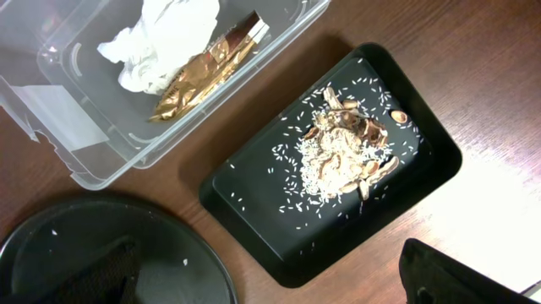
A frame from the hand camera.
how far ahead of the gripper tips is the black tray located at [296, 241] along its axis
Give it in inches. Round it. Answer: Around 9 in forward.
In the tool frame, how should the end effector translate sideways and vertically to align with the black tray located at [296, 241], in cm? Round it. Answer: The gripper should go 4 cm right and 20 cm down.
